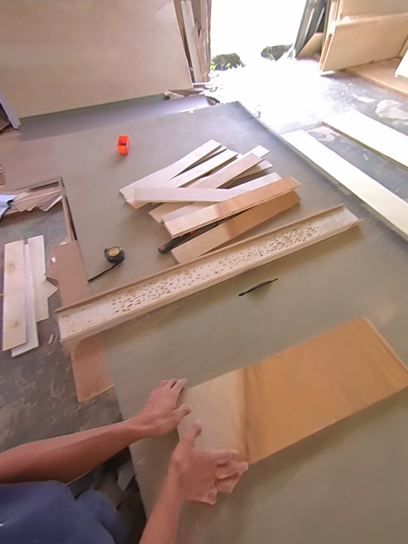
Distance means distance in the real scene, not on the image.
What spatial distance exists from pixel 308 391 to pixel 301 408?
47mm

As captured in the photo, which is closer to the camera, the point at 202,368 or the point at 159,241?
the point at 202,368

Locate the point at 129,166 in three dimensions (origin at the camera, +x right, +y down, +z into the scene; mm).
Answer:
(-370, -523, 1143)

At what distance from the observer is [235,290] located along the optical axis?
0.77 m

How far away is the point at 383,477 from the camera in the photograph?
1.715ft

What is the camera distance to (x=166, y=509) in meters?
0.39

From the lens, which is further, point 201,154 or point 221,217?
point 201,154

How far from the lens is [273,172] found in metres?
1.15

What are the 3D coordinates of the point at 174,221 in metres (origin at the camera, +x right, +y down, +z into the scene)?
(-0.115, -0.194, 0.884)

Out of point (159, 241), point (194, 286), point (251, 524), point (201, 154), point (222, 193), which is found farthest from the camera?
point (201, 154)

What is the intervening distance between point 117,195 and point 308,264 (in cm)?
84.6

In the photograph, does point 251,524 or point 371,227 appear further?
point 371,227

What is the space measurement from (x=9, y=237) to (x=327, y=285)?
2306 millimetres

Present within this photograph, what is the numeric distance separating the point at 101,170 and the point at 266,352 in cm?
113.7

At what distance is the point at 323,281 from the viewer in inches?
30.92

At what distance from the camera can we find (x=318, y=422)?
562 mm

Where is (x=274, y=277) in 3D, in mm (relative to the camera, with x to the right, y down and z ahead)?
(247, 20, 804)

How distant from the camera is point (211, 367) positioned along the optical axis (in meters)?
0.65

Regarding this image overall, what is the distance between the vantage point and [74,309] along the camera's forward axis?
69.9cm

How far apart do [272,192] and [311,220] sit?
0.654 feet

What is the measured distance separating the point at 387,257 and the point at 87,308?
41.80 inches

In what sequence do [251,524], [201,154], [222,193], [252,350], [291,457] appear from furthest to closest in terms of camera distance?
[201,154] → [222,193] → [252,350] → [291,457] → [251,524]

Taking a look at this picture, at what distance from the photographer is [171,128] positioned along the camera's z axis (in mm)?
1407
